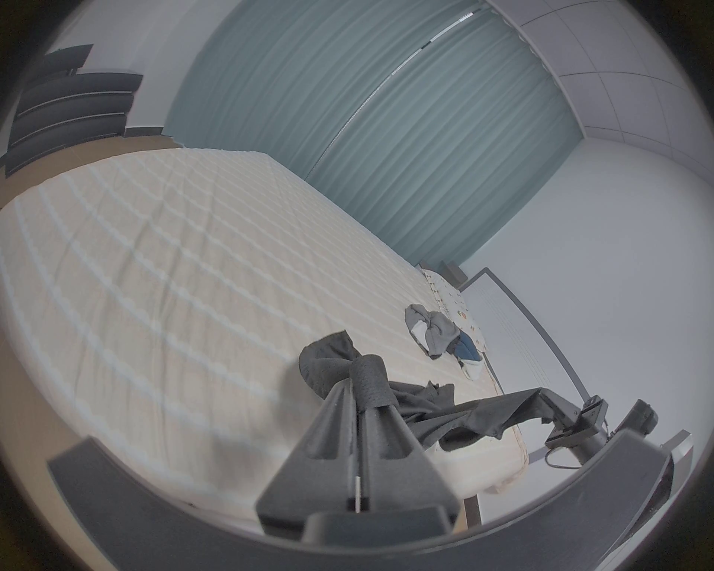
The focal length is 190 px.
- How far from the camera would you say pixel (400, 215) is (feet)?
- 5.4 ft
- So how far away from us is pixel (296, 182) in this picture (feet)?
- 3.5 ft
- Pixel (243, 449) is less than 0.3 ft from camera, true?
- no
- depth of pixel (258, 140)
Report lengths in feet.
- 4.1 ft
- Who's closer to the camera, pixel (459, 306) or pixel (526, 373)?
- pixel (526, 373)
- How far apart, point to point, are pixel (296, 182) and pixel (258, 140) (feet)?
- 2.4 ft
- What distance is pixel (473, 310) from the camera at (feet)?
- 4.8 ft
